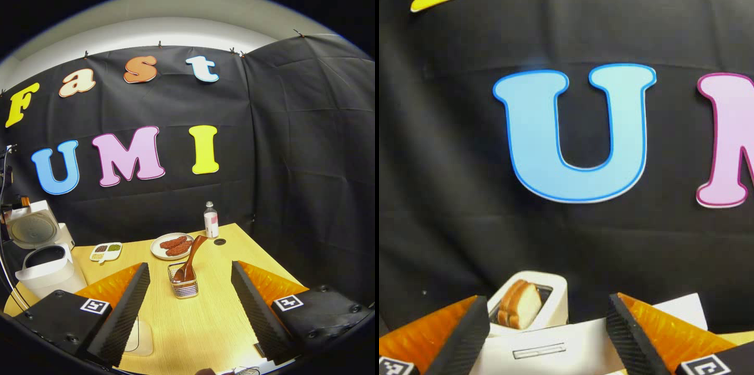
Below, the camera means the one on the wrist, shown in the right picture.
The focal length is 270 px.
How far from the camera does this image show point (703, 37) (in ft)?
1.26

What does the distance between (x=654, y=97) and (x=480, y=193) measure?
1.387 ft

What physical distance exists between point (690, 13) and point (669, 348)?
57.8 centimetres

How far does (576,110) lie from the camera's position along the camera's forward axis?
0.48m

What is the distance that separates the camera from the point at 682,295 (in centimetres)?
52.2

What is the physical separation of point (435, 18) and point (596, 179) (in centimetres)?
59.9

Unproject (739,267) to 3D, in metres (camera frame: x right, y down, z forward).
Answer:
(0.379, 0.192, 0.468)

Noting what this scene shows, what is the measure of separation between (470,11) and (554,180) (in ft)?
1.61

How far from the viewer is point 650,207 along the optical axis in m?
0.49

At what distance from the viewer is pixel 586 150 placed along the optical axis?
49.7 cm

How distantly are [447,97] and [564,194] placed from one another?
0.36 metres

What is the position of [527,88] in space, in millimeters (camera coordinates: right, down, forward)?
(-73, -220, 485)

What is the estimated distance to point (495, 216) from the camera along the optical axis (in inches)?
22.67

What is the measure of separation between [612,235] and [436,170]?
0.43 metres

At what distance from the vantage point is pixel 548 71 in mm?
468

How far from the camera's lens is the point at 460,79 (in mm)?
514

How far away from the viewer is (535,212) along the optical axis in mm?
552

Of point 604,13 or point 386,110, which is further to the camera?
point 386,110

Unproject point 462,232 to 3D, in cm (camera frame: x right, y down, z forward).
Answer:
(-25.1, 12.4, 60.5)

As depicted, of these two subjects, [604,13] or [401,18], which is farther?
[401,18]
